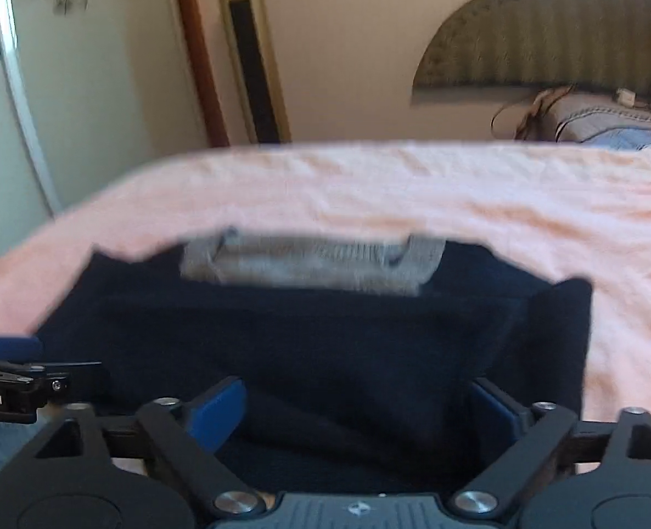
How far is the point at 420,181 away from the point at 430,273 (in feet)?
0.57

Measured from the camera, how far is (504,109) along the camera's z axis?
1101 mm

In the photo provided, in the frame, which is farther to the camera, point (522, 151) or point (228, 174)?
point (228, 174)

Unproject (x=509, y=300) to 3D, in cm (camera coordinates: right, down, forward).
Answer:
(10.0, 1.9, 20.7)

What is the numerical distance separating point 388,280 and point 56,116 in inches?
39.17

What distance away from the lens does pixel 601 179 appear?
35.6 cm

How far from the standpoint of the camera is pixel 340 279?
0.906ft

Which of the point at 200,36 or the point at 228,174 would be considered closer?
the point at 228,174

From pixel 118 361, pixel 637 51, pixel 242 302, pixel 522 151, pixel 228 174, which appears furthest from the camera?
pixel 637 51

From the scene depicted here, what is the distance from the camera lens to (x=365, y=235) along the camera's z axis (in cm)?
33.0

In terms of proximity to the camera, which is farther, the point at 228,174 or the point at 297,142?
the point at 297,142

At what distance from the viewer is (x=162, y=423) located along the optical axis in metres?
0.08

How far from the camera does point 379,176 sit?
1.462 feet

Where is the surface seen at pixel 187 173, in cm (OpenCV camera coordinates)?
(-22.2, -14.6, 62.1)

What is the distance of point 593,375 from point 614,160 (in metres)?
0.38

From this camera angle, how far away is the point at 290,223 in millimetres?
381

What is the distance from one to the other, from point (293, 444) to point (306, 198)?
296mm

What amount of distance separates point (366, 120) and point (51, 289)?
112.2 centimetres

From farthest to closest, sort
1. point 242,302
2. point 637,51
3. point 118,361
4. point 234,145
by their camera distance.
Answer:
point 234,145, point 637,51, point 242,302, point 118,361

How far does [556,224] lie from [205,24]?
1436 mm

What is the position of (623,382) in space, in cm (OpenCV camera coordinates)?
(14.3, 5.6, 15.3)

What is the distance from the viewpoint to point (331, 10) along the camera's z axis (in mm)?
1121

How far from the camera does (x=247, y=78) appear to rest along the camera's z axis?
1.10 meters
